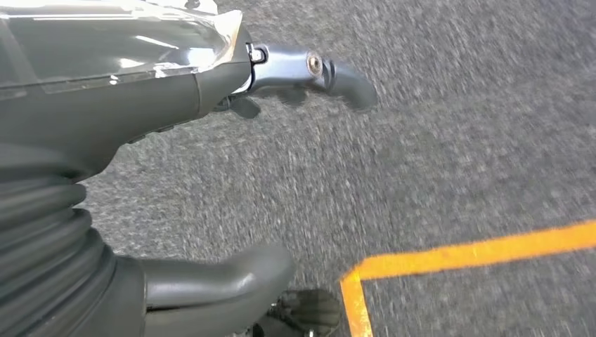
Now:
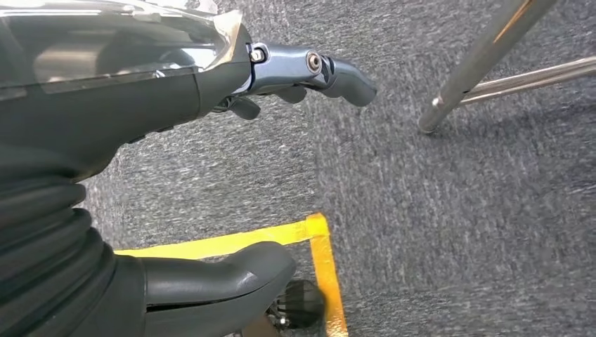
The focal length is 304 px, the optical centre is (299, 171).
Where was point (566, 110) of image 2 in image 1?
out of view
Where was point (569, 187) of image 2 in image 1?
out of view
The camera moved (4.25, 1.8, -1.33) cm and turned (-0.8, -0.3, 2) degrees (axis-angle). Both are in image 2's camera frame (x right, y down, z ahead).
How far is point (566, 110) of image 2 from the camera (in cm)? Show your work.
Match in image 1: out of view, so can't triangulate
Depth by eye ≈ 41.9 cm
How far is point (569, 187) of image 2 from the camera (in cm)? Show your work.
Match in image 1: out of view, so can't triangulate
Depth by eye ≈ 40.4 cm
